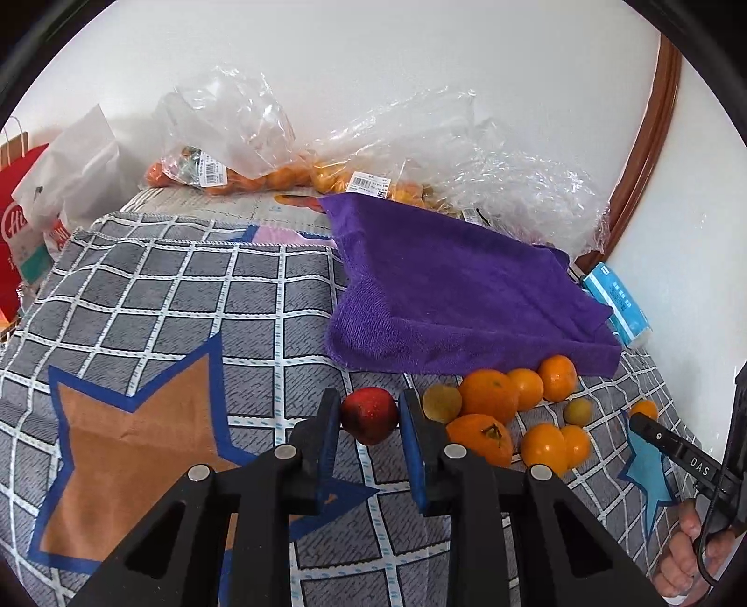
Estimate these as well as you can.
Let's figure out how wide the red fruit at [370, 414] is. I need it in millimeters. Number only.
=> 24
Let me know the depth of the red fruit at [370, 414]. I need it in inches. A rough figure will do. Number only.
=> 4
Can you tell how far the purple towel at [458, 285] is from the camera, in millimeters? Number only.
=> 282
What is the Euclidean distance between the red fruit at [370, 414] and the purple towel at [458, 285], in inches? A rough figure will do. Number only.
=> 8
